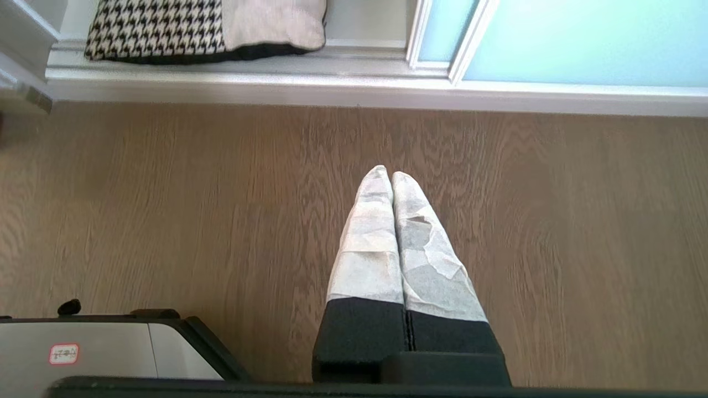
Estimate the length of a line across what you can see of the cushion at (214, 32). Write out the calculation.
Actual span ≈ 40.5 cm
Opposite edges: (88, 32), (325, 32)
Apparent span = 325 - 88 = 237 px
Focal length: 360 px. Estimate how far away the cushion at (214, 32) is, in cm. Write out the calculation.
Distance from the camera = focal length · actual span / apparent span = 360 · 40.5 / 237 = 61.5 cm
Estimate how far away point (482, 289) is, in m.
0.676
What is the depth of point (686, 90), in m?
0.697
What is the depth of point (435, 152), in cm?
73.9
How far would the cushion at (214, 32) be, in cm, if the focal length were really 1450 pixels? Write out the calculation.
Distance from the camera = focal length · actual span / apparent span = 1450 · 40.5 / 237 = 247.8 cm
